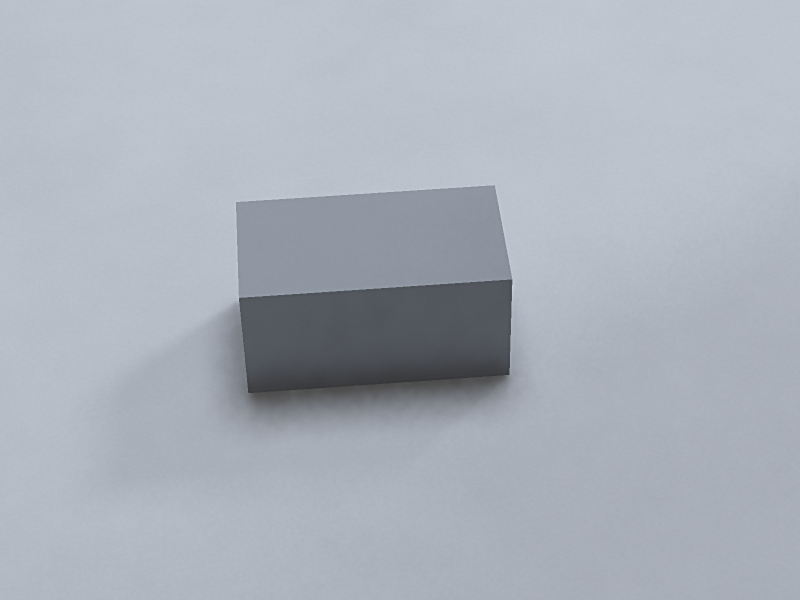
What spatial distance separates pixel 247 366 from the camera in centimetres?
43.1

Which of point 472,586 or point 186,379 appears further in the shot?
point 186,379

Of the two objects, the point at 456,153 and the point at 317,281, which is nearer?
the point at 317,281

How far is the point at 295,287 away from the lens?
419 millimetres

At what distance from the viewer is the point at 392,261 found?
424 millimetres

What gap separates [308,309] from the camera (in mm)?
420

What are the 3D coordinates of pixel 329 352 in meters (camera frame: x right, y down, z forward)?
(-0.016, 0.012, 0.430)

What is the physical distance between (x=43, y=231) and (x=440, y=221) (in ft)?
0.352

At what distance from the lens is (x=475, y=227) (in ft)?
1.419

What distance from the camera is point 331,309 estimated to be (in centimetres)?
42.1

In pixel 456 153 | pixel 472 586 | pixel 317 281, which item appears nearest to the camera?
pixel 472 586

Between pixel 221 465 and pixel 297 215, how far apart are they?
60mm

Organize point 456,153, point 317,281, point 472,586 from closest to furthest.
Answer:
point 472,586
point 317,281
point 456,153

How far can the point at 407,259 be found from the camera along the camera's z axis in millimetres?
425

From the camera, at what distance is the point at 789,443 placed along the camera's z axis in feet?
1.385

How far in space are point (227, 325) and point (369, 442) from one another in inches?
2.00

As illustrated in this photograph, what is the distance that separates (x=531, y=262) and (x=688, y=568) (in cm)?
9.9

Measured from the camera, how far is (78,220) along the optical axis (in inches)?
18.97

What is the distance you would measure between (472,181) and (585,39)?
0.229 ft

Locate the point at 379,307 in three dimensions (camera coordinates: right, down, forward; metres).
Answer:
(-0.004, 0.002, 0.422)

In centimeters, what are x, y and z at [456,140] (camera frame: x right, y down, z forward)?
(1.5, -4.2, 50.3)

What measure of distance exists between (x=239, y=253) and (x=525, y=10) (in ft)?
0.512

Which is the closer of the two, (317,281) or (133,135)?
(317,281)
